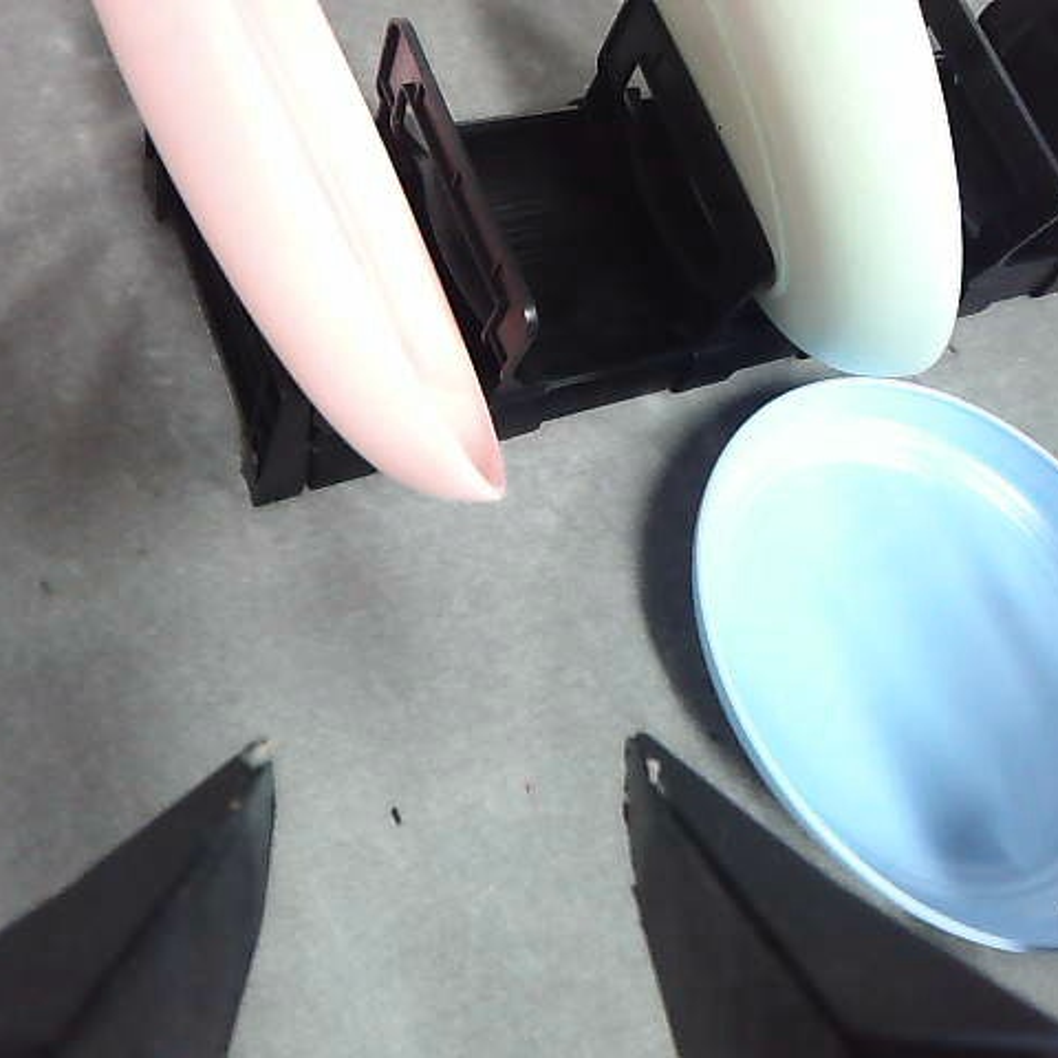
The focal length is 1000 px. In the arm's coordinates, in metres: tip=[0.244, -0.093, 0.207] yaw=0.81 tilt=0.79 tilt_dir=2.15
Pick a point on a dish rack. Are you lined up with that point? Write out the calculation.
Dish rack: at (591, 230)
Going straight down, the gripper lands at: (311, 883)
Error right in the picture ≈ 0.090 m
Error up in the picture ≈ 0.232 m
Picture right, in the arm's axes = (cos(yaw), sin(yaw)) = (cos(0.81), sin(0.81)) = (0.689, 0.724)
Picture up, in the arm's axes = (-sin(yaw), cos(yaw)) = (-0.724, 0.689)
Move = error right × picture right + error up × picture up = 0.090 × (0.689, 0.724) + 0.232 × (-0.724, 0.689) = (-0.106, 0.225) m
Target = tip + move = (0.244, -0.093) + (-0.106, 0.225) = (0.138, 0.132) m
Distance to move = √((-0.106)² + 0.225²) = 0.249 m
Lined up (within 0.02 m)? 0.249 ≥ 0.02, so no
